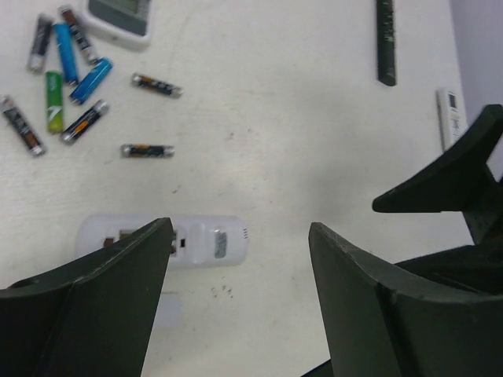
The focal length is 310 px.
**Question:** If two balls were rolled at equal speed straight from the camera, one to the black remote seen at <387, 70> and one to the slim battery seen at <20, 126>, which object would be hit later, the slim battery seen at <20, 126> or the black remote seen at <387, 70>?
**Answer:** the black remote

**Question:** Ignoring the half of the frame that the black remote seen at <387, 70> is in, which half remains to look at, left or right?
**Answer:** left

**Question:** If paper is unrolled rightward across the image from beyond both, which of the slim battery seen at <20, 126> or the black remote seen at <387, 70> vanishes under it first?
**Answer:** the slim battery

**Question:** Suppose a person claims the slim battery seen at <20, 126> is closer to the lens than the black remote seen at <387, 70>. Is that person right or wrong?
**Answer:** right

